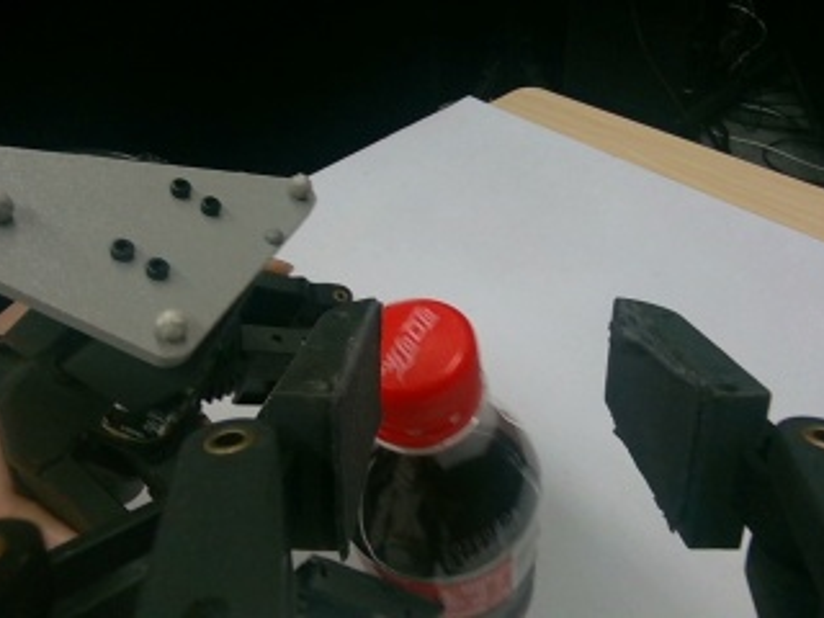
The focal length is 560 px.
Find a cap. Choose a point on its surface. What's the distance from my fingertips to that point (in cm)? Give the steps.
Where the fingertips would meet: at (491, 340), depth ≈ 11.2 cm
Cap: at (423, 354), depth ≈ 12.5 cm
Ahead = object depth - fingertip depth = 12.5 - 11.2 = 1.3 cm
Right of the fingertips ≈ -1.4 cm
Down from the fingertips ≈ 0.4 cm
Straight-line distance = √(ahead² + right² + down²) = √(1.3² + (-1.4)² + 0.4²) = 2.0 cm
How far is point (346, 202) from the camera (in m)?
0.506
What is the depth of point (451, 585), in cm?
14.8
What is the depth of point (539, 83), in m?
1.586
